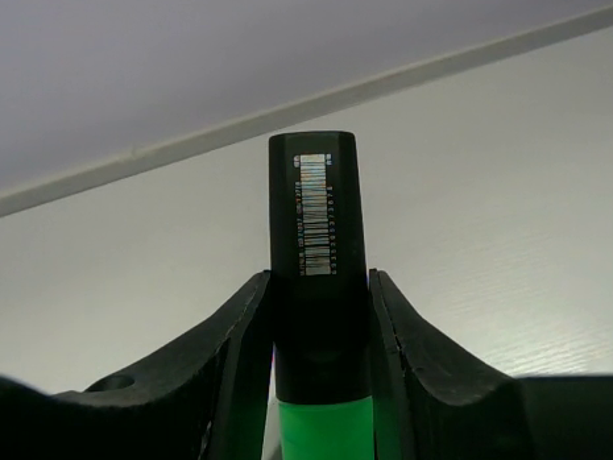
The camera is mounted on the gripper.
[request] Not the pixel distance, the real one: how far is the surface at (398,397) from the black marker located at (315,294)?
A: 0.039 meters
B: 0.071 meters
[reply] B: 0.071 meters
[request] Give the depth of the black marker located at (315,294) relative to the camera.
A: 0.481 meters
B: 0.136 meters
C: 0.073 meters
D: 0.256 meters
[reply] B: 0.136 meters
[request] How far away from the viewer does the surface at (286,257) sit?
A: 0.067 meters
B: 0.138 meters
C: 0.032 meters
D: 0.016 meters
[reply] B: 0.138 meters
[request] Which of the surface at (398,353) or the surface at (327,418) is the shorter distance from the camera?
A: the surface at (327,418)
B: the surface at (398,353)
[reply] B: the surface at (398,353)
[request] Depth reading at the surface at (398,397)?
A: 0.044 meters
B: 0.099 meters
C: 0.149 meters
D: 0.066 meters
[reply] D: 0.066 meters
